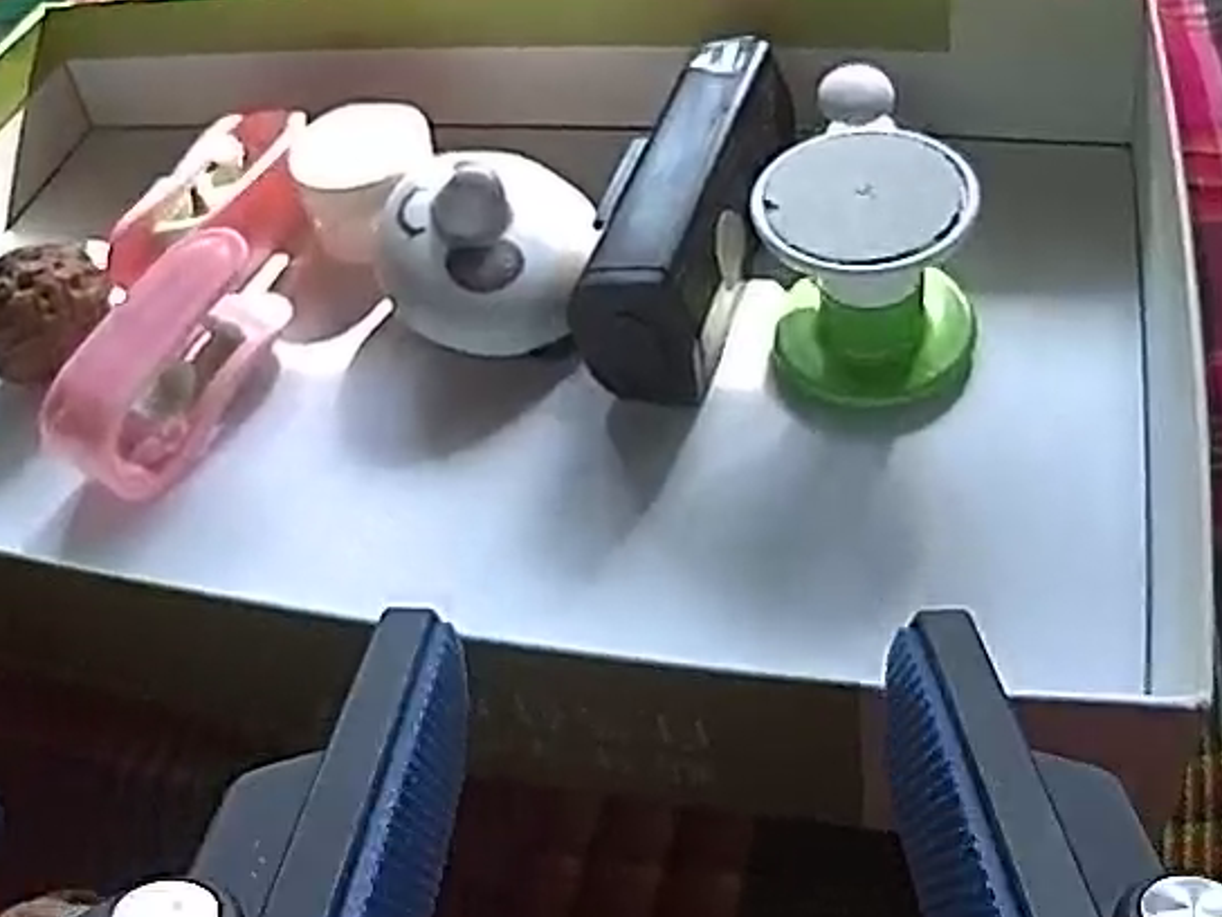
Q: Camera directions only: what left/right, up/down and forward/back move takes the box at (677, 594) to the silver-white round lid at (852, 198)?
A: right by 2.6 cm; up by 5.7 cm; forward by 1.1 cm
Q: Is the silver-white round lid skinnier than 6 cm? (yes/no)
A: yes
